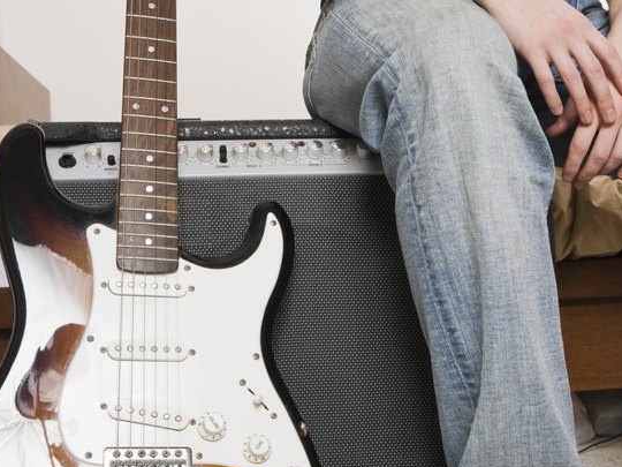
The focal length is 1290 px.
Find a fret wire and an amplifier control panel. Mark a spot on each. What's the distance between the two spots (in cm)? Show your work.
Fret wire: at (146, 258), depth ≈ 117.5 cm
Amplifier control panel: at (224, 159), depth ≈ 129.1 cm
Difference across the image ≈ 11.5 cm
Depth difference = 129.1 - 117.5 = 11.6 cm
Total distance = sqrt(difference across the image^2 + depth difference^2) = sqrt(11.5^2 + 11.6^2) = 16.3 cm
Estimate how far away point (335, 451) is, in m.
1.28
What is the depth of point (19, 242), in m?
1.15
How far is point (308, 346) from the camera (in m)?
1.29
